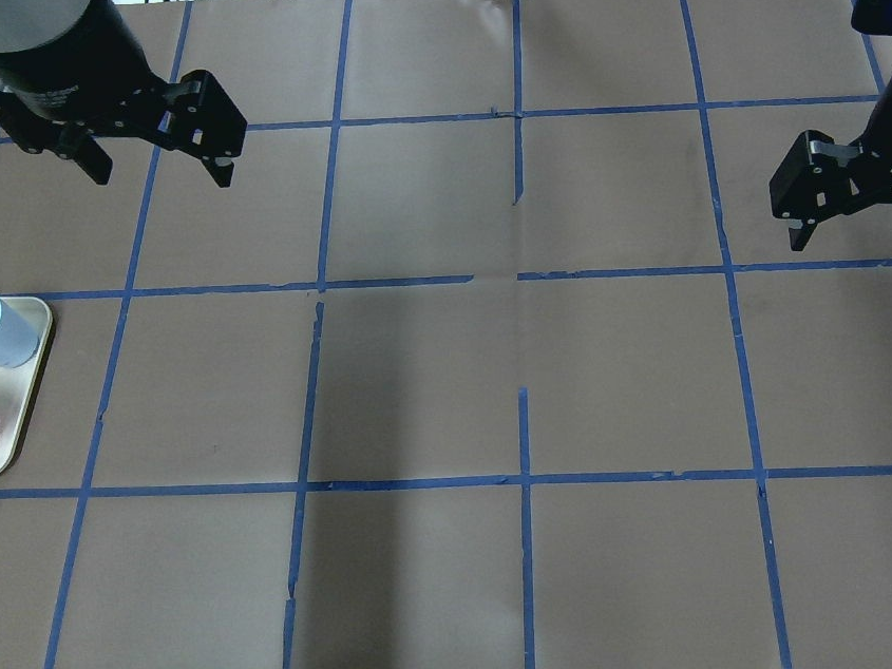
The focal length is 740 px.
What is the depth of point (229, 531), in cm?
77.9
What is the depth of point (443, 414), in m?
0.825
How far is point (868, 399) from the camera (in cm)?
80.2
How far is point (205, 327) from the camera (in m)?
0.876
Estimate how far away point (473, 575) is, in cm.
74.8
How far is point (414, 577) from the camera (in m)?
0.748
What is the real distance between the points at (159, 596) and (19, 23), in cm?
60.5
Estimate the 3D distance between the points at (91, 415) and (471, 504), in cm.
44.8
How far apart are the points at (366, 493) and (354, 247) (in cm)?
29.9
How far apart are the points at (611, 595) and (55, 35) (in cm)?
65.6
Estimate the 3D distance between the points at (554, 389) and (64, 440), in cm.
55.5
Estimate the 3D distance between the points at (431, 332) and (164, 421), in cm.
31.5
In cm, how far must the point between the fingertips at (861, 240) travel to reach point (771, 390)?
32.0
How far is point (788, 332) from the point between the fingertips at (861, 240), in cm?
32.8
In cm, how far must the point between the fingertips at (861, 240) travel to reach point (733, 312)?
33.0
